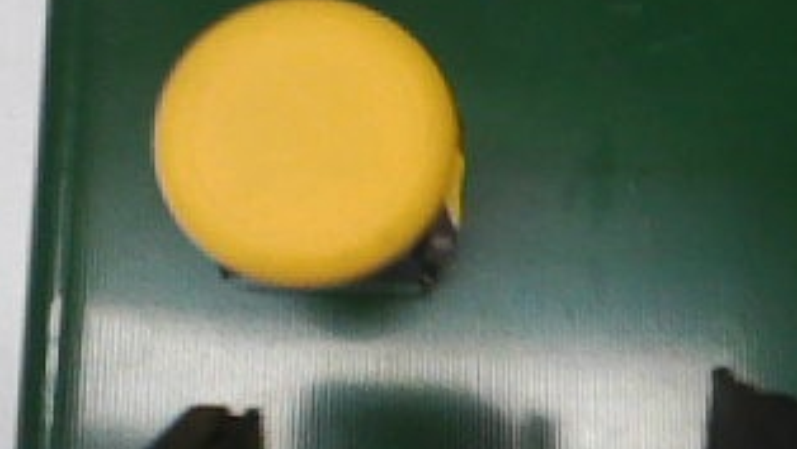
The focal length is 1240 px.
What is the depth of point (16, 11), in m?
0.30
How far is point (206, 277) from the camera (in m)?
0.23
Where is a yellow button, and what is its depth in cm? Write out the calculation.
Pixel: (308, 140)
Edges: (156, 142), (460, 142)
Apparent size = 460 - 156 = 304 px
True size ~ 3.7 cm
Distance = focal length * true size / apparent size = 1240 * 3.7 / 304 = 15.1 cm
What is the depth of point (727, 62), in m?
0.24
